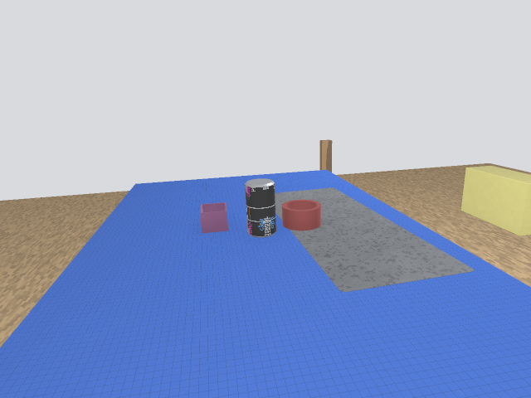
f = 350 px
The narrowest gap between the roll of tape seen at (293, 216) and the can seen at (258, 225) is 2.8 cm.
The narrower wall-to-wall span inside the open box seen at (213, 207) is 5.6 cm.
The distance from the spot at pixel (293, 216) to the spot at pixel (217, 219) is 17.6 cm.
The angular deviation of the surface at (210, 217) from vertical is 0°.
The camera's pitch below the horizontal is 16°.
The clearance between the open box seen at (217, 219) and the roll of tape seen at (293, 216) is 13.2 cm.
